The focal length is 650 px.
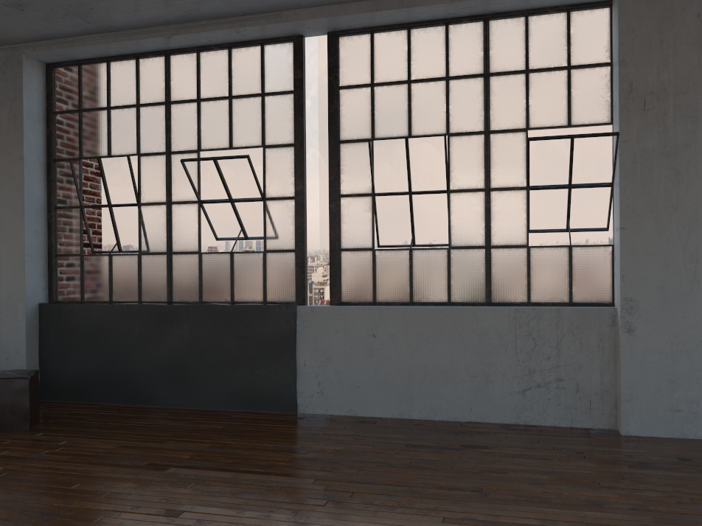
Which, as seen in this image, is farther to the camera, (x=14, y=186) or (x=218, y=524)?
(x=14, y=186)

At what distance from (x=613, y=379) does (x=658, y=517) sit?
183 centimetres

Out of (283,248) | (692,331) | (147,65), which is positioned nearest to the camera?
(692,331)

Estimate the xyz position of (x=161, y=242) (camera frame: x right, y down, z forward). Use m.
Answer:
(-1.72, -0.19, 5.89)

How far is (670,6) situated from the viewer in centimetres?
454

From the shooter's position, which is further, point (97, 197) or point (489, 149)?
point (97, 197)

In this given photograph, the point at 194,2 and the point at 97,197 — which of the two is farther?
the point at 97,197

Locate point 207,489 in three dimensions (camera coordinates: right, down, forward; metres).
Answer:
(-0.77, 1.22, 3.48)

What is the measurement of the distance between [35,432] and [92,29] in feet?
11.0

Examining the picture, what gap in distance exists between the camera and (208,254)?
5.77 m

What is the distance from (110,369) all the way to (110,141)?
2.09 meters

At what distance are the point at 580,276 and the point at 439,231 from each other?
1.15m

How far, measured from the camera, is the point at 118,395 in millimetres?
5802

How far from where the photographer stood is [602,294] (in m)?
4.92

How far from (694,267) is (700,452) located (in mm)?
1230

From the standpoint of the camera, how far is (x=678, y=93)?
4.52 meters

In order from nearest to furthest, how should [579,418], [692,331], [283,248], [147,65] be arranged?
[692,331] < [579,418] < [283,248] < [147,65]

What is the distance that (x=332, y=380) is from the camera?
531 cm

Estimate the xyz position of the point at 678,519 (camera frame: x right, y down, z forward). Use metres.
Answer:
(1.52, 1.19, 3.01)

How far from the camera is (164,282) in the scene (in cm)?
588

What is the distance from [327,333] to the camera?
5328 mm

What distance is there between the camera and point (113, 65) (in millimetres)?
6045

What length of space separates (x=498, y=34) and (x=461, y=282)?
196 centimetres
